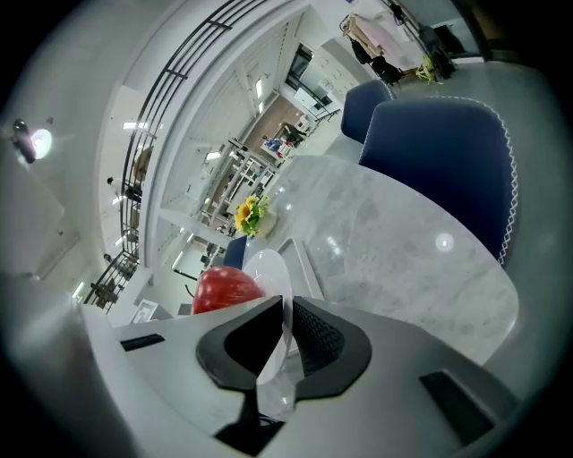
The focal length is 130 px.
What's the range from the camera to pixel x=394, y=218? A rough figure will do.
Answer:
18 centimeters
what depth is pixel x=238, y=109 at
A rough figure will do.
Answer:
342 centimeters
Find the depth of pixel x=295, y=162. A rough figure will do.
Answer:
85 centimeters
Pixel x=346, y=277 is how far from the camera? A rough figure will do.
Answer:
21 centimeters
